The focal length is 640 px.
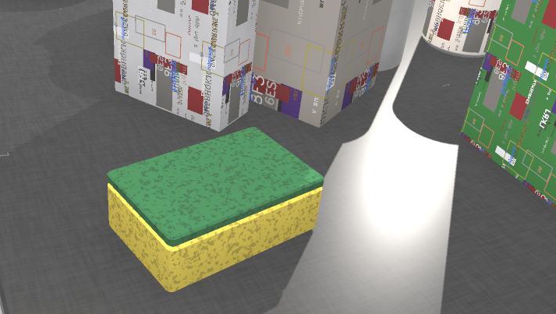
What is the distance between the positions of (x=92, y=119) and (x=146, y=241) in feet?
0.53

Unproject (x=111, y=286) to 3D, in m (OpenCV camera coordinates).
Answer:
(-0.083, 0.064, 0.317)

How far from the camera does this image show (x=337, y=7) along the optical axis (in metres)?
0.42

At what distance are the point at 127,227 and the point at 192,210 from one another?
0.04 metres

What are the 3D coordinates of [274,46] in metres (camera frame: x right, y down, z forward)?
(-0.002, -0.080, 0.465)

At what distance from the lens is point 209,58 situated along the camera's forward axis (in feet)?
1.41

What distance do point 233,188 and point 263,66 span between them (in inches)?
6.50

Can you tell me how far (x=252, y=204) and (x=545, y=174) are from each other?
0.21m

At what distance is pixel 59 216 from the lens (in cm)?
35.7

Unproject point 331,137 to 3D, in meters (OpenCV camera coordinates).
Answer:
(0.039, -0.014, 0.466)

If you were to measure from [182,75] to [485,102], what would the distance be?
0.22 metres

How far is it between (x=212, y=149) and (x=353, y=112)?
170mm

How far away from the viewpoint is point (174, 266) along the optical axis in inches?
12.09

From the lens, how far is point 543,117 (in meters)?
0.42

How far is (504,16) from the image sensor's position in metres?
0.43

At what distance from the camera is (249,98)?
49.8cm

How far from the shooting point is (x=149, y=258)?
0.32 m

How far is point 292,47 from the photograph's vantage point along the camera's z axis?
45.8 cm
